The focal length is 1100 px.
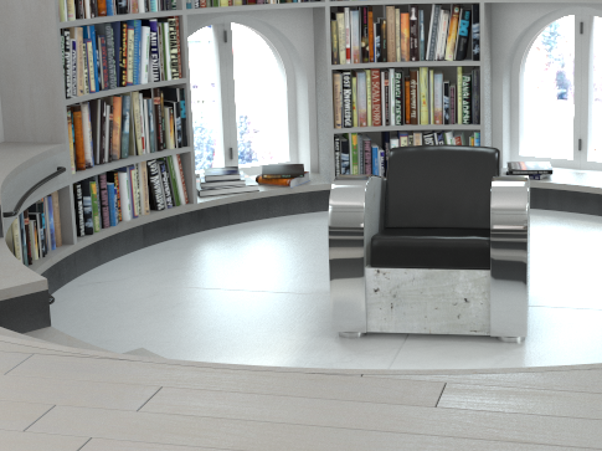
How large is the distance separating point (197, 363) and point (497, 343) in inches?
86.3

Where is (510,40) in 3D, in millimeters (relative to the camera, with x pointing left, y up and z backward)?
(-1319, 1163, -6799)

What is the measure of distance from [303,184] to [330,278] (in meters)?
2.23

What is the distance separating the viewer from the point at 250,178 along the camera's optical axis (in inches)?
268

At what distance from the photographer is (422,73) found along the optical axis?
6668 mm

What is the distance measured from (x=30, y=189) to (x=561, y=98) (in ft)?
83.4

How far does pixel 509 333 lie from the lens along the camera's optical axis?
450cm

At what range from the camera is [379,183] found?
4.92 meters

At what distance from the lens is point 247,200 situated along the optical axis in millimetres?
6608

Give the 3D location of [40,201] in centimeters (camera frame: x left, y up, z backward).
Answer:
(126, 12, -547)

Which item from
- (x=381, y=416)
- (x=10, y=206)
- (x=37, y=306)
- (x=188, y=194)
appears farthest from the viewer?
(x=188, y=194)

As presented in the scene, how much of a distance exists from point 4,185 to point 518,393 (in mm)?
2958

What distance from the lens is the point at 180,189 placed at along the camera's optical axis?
636 centimetres

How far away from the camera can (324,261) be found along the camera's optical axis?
5.78 meters

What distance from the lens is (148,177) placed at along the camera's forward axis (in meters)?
6.21

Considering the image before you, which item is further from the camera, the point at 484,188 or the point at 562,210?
the point at 562,210

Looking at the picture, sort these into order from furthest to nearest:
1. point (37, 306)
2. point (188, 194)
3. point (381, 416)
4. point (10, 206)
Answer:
1. point (188, 194)
2. point (10, 206)
3. point (37, 306)
4. point (381, 416)

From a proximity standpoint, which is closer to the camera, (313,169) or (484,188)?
(484,188)

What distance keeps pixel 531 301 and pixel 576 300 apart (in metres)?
0.21

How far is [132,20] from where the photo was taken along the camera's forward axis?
234 inches

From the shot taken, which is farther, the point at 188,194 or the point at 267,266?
the point at 188,194

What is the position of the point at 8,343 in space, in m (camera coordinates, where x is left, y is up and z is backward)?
(0.72, -0.29, -2.81)

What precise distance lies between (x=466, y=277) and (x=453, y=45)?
2501 millimetres
